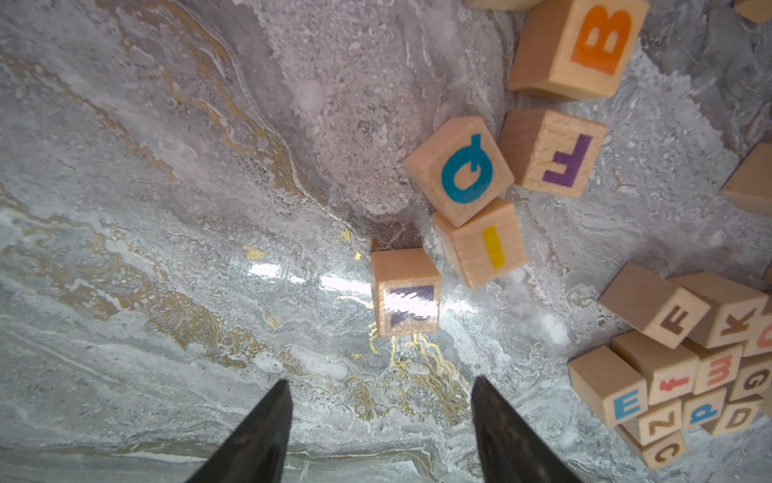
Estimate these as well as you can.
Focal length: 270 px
The straight-line distance between the gripper tips and the block @ (x=655, y=306) is 16.1 cm.
